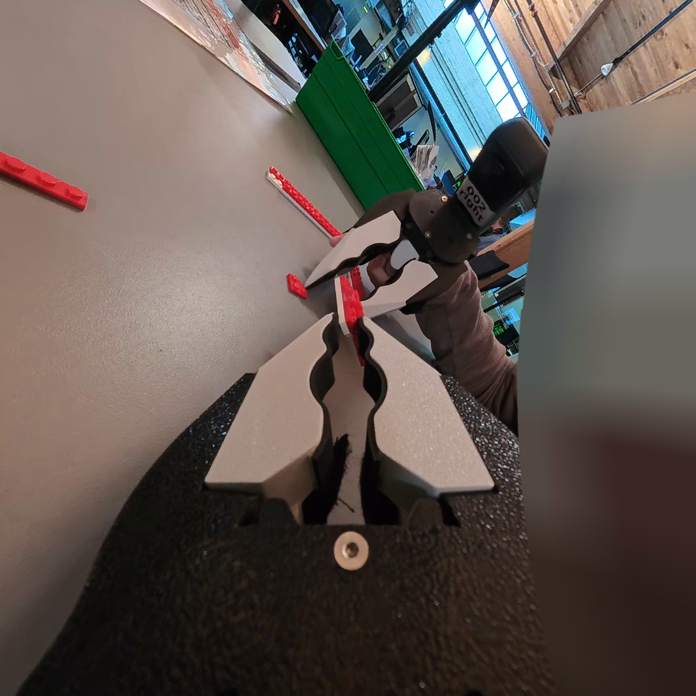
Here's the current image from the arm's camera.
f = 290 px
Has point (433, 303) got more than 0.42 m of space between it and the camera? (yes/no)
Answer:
No.
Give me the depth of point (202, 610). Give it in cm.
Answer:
Its depth is about 4.3 cm.
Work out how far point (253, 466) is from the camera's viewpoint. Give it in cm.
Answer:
The camera is 6.7 cm from point (253, 466).
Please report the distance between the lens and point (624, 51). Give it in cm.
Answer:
Approximately 359.8 cm.
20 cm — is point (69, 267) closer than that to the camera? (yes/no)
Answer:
Yes.
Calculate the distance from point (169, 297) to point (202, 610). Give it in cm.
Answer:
It's about 12.6 cm.
